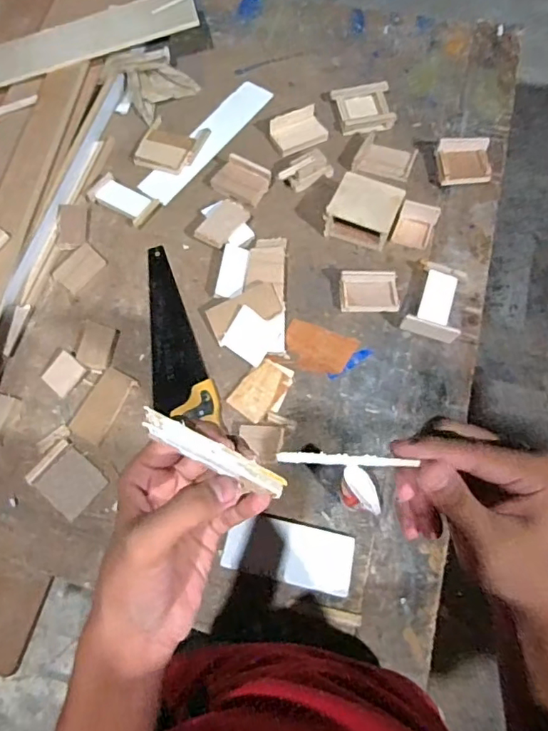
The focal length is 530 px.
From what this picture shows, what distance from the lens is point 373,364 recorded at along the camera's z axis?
0.83m

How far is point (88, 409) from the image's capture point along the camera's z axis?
0.79m

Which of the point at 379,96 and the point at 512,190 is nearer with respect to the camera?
the point at 379,96

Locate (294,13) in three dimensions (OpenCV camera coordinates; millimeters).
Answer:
(43, -757, 1111)

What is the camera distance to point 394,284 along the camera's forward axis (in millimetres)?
850

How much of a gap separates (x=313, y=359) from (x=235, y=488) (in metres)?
0.55

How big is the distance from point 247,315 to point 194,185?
0.30 m

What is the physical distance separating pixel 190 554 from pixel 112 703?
0.295ft

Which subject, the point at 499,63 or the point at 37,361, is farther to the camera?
the point at 499,63

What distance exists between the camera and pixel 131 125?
0.98 meters

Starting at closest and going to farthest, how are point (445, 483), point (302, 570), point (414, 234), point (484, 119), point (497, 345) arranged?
point (445, 483) < point (302, 570) < point (414, 234) < point (484, 119) < point (497, 345)

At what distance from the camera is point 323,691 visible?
0.43 metres

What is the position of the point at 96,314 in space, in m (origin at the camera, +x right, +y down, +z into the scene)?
(-0.300, -0.086, 0.861)

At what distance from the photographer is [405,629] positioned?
70.3 cm

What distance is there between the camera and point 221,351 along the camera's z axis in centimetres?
83.3

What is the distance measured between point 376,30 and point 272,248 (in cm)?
58.1

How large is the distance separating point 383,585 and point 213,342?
1.371 feet

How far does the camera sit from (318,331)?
84.4 centimetres

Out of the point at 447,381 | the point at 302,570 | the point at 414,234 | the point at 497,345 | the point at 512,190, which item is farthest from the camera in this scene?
the point at 512,190

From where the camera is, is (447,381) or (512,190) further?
(512,190)

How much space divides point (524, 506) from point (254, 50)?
1065 millimetres

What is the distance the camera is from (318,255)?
2.950ft

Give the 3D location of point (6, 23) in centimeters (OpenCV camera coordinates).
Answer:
(-57.7, -74.0, 105.7)
